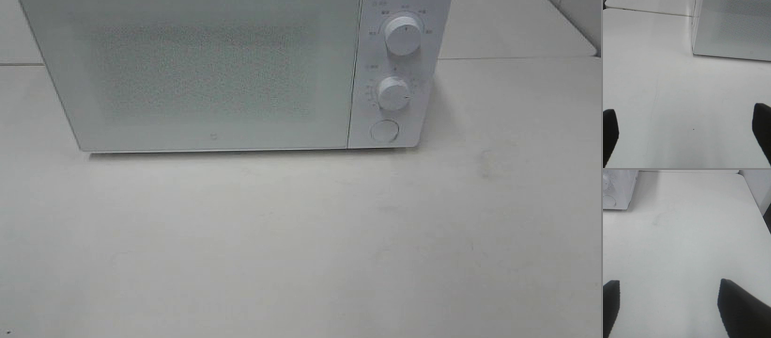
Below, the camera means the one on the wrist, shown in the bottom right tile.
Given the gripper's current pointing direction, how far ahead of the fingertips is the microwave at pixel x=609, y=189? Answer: The microwave at pixel x=609, y=189 is 37.8 centimetres ahead.
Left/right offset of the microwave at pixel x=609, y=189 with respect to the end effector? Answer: For the microwave at pixel x=609, y=189: 14.5 centimetres to the left.
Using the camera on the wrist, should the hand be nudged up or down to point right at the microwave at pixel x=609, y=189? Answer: Up in the wrist-cam view.
